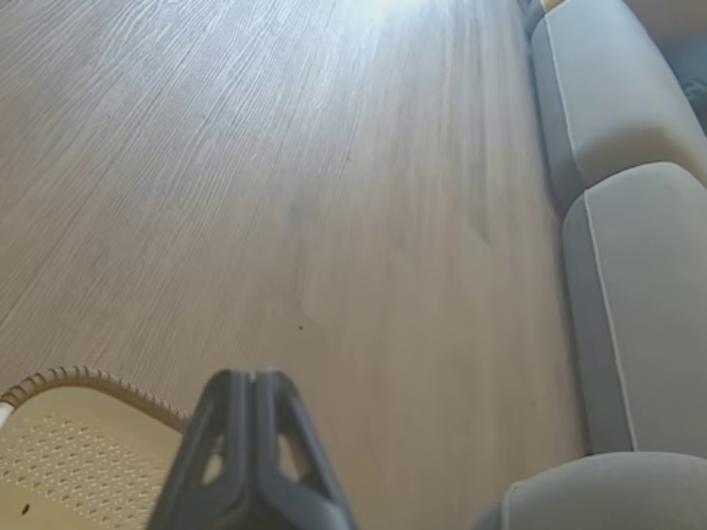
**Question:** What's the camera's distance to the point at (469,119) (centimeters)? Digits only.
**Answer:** 183.3

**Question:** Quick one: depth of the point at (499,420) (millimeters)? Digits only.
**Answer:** 1181

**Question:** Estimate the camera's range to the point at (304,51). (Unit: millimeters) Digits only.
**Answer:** 1282

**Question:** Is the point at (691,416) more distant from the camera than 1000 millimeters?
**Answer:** Yes

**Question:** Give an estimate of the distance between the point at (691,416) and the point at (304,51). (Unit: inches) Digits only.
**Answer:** 36.2

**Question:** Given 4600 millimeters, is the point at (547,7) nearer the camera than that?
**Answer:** Yes

